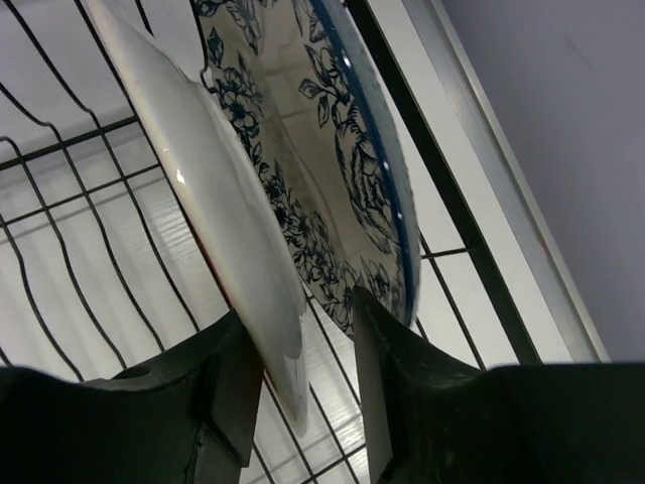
How far is the blue floral plate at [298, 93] from the end effector fingertips?
1: 6.8 in 2: 3.4 in
Answer: 2
